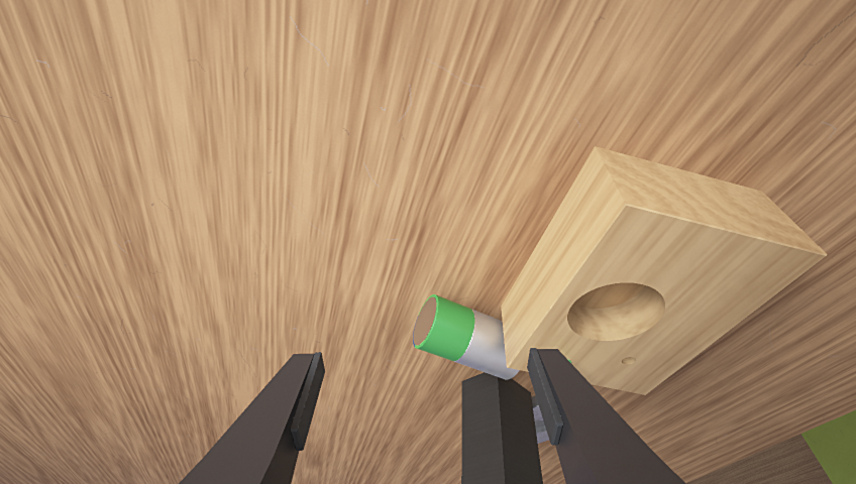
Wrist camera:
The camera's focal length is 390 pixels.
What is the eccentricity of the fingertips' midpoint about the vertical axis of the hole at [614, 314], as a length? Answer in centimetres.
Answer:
Around 8.8 centimeters.
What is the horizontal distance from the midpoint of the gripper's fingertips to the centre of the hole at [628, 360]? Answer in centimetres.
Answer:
Around 12.2 centimeters.
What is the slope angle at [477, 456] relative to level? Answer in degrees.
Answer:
Around 90°.
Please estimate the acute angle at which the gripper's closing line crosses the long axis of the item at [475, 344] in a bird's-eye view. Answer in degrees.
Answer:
Around 27°.
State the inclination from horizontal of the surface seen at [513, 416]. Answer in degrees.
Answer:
Around 90°.
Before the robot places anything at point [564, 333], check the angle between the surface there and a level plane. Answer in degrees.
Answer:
Around 0°.
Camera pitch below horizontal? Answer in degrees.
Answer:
Around 49°.
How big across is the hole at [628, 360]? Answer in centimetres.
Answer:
Around 0.7 centimeters.
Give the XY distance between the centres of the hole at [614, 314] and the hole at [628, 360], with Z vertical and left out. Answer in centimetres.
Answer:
Around 4.0 centimeters.
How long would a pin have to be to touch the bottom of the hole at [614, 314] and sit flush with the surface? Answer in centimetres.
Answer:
Around 2.0 centimeters.
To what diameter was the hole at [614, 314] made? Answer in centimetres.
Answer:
Around 4.1 centimeters.
